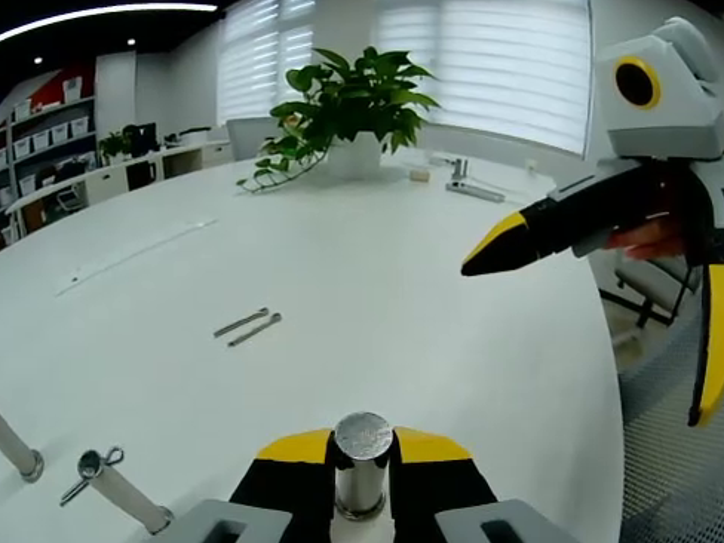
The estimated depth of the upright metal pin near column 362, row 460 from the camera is 9.0 centimeters.
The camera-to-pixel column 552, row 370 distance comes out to 20.7 centimeters.
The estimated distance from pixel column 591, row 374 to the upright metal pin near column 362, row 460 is 22.0 centimeters.
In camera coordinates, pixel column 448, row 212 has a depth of 56.2 centimeters.
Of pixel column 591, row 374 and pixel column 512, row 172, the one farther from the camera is pixel column 512, row 172.
